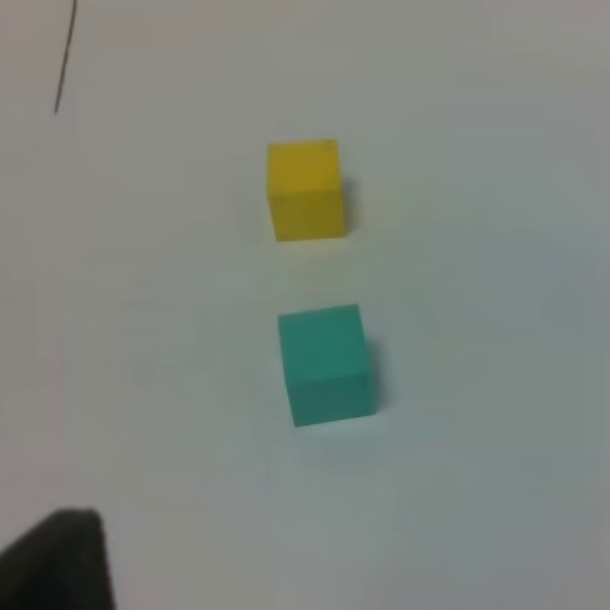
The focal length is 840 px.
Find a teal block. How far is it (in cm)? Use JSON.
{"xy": [329, 370], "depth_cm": 38.2}
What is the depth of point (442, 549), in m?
0.37
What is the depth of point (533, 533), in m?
0.37
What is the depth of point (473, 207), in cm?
49.9
